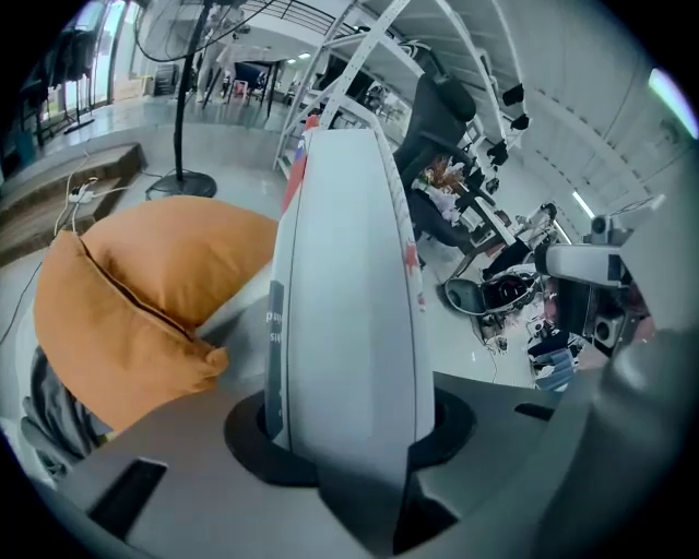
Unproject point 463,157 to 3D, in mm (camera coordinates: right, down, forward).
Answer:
(375, -400, 399)

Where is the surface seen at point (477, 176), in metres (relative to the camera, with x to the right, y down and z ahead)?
(1.449, -1.167, 1.387)

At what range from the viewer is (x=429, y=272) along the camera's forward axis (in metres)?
1.318

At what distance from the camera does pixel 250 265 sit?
1.005 feet

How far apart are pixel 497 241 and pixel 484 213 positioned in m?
0.217

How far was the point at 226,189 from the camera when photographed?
822 millimetres

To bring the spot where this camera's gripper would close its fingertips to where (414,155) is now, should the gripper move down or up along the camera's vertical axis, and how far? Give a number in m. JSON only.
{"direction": "up", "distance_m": 0.639}

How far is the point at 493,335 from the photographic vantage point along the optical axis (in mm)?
1140

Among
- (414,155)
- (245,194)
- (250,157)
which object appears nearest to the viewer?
(414,155)

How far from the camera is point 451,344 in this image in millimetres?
936

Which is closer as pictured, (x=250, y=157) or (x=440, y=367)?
(x=440, y=367)

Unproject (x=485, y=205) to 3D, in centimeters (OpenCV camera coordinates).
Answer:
(95.3, -51.9, 89.7)

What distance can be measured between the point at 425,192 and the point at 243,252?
34.52 inches

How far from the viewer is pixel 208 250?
22.9 cm

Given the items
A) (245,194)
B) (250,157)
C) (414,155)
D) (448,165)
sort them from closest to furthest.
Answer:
1. (414,155)
2. (448,165)
3. (245,194)
4. (250,157)

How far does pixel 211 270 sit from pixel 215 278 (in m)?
0.016

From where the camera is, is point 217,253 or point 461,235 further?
point 461,235

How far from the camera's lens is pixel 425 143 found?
496 millimetres

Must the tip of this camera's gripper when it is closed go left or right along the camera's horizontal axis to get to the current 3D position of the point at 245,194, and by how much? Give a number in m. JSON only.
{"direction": "left", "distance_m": 0.653}

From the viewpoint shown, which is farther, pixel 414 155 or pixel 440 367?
pixel 440 367

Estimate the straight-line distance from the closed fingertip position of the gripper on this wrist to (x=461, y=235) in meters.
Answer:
0.870

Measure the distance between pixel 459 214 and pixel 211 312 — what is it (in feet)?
3.217

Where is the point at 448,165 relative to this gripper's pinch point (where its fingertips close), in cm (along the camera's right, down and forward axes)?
(55.9, -70.7, 63.2)

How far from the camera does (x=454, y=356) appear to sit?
88.9 cm

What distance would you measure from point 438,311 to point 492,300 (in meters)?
0.746

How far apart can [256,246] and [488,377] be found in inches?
64.03

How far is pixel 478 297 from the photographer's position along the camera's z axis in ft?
4.093
